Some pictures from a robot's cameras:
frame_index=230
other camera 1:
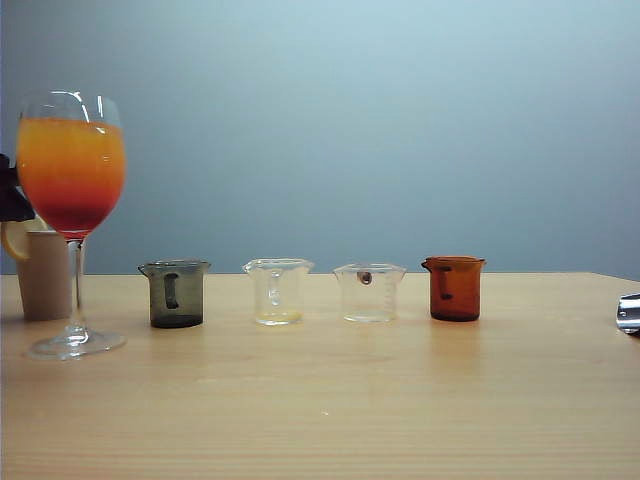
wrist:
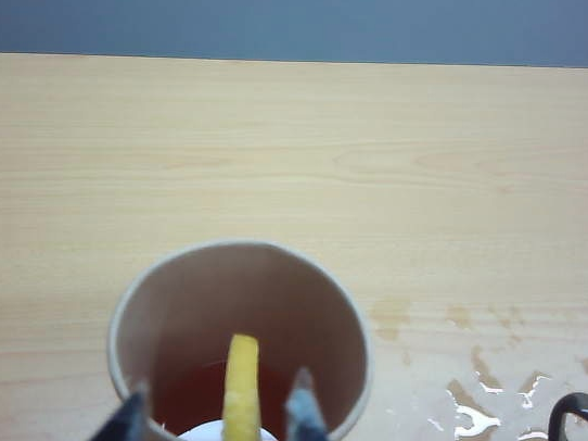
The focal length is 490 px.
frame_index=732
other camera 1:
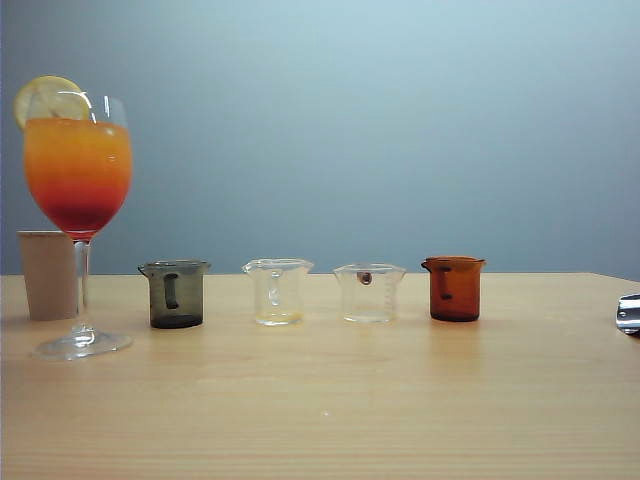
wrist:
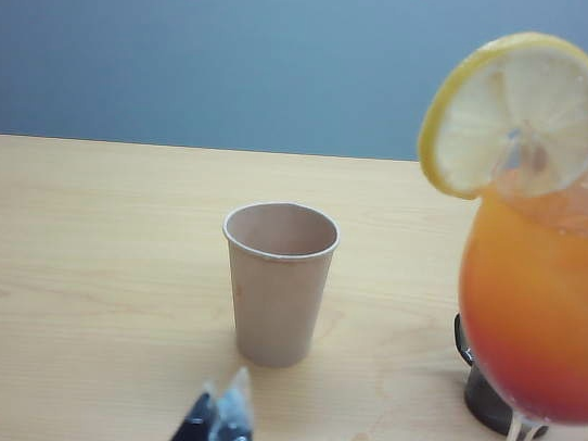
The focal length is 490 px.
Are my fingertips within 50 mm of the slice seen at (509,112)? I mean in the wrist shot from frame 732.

nope

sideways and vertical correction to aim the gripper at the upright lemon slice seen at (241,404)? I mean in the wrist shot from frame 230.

5 mm to the right; 2 mm up

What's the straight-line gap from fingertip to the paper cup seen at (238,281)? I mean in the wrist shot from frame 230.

80 mm

